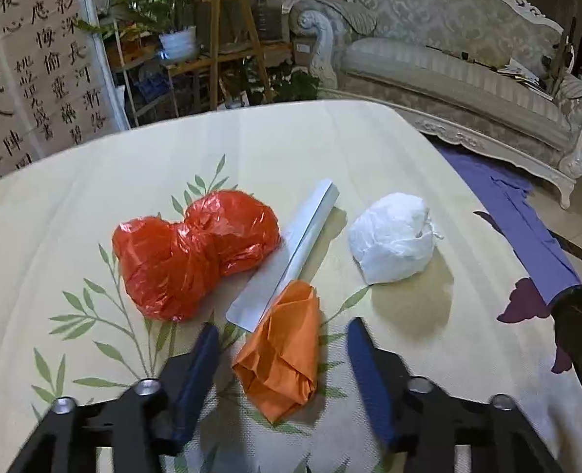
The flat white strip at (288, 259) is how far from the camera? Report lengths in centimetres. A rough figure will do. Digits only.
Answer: 14
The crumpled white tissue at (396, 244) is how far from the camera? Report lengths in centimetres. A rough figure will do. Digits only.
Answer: 12
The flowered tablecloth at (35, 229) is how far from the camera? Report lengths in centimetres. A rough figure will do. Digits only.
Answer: 18
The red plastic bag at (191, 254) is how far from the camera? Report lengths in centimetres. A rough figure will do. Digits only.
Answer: 12
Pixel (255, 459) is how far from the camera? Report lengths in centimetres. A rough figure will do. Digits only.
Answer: 9
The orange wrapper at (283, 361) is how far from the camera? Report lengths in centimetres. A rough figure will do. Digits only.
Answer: 11
